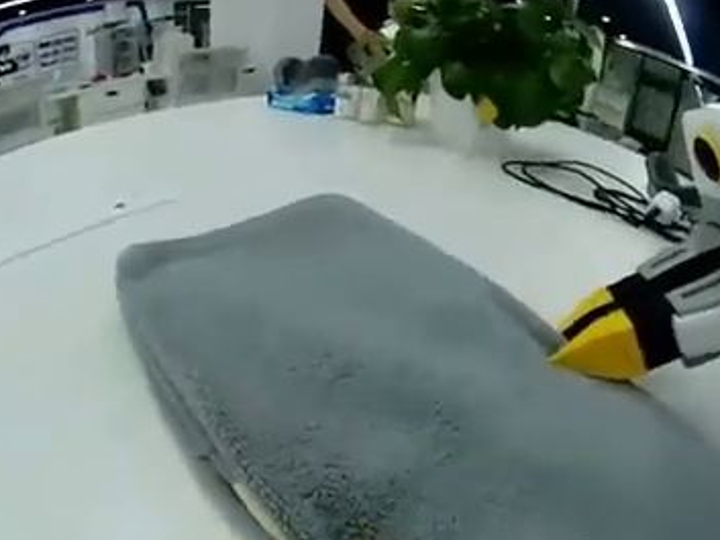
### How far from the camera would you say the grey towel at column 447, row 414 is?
5.9 in, roughly.

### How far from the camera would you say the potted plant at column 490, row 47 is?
21.2 in, roughly.

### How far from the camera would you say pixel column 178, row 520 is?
4.5 in, roughly.

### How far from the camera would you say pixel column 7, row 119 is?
66.8 in, roughly.

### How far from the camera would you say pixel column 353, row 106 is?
29.8 in, roughly.

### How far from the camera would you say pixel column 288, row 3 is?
106.4 in, roughly.

